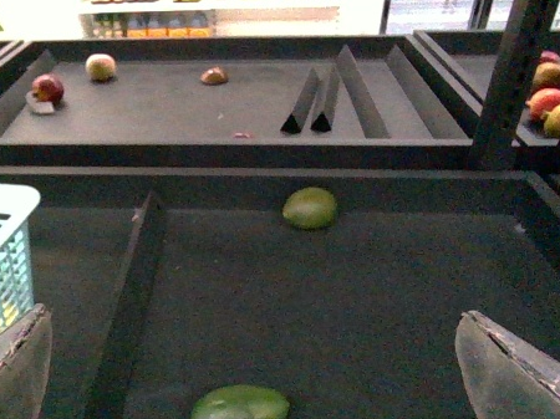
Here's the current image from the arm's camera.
Operator: Question for the scene: gripper goes 120 millimeters ahead in its facing direction — is the green avocado at x=240, y=417 still beyond it? (yes/no)
Robot: yes
